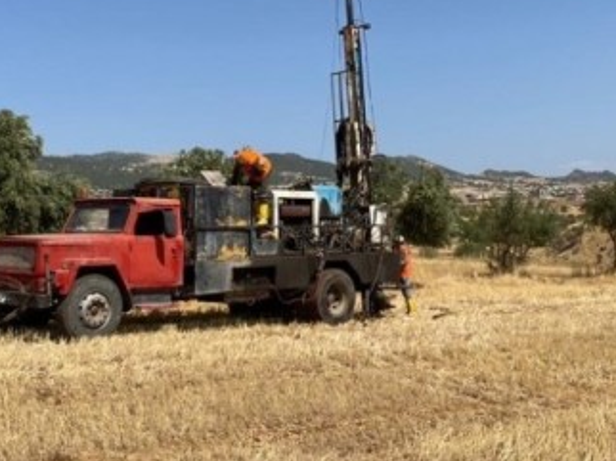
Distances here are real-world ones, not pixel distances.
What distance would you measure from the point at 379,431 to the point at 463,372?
155 inches

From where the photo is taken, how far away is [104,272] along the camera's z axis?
55.7ft

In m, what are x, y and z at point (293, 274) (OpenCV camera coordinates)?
(-0.26, 0.83, 19.30)

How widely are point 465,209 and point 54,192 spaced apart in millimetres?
24062

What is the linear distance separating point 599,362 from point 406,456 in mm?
6234

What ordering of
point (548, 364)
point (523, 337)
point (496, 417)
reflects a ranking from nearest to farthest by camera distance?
point (496, 417) → point (548, 364) → point (523, 337)

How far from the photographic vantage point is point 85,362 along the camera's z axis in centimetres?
1379

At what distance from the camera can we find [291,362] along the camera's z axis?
1404cm

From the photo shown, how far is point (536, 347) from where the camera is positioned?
15.4 metres

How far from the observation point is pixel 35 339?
16.0 metres

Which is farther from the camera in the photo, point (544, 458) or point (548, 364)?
point (548, 364)

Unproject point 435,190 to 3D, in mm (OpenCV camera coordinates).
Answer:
(5262, -1660, 40968)

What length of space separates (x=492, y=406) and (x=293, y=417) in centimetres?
231

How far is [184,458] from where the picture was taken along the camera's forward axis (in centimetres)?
865

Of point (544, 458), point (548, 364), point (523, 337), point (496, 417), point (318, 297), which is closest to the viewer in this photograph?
point (544, 458)

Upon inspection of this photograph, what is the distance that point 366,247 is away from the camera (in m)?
21.1

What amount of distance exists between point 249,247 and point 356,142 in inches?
156

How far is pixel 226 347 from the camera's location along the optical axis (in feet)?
50.1

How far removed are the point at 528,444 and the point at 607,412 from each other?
1705 millimetres

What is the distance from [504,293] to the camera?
2711 cm

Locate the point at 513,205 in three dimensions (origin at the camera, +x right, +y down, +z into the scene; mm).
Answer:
(8546, -1029, 41108)

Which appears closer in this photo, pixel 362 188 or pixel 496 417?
pixel 496 417

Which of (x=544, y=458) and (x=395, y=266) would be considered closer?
(x=544, y=458)
